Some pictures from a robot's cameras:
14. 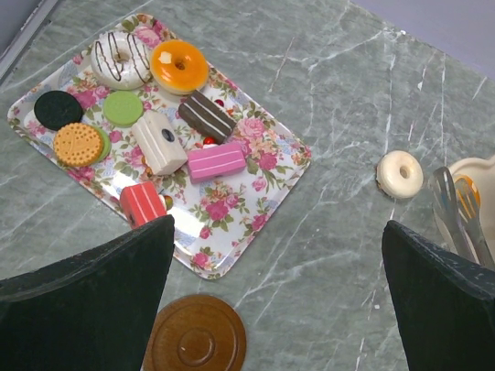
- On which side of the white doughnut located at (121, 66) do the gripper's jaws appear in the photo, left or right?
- Right.
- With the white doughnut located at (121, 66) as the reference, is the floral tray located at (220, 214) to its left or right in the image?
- Right.
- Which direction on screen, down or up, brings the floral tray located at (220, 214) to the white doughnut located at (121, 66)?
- Up.
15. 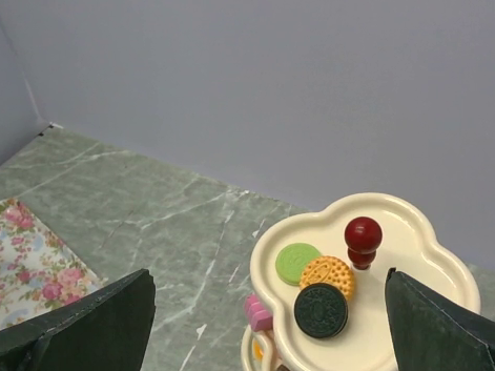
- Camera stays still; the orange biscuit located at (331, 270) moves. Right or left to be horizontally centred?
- Left.
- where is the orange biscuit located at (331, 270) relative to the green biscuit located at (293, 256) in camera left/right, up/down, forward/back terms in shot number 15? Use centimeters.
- Right 3 cm, down 1 cm, back 3 cm.
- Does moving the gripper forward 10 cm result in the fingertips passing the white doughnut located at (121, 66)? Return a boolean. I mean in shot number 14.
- False
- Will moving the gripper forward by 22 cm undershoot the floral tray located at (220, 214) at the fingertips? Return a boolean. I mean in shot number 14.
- False
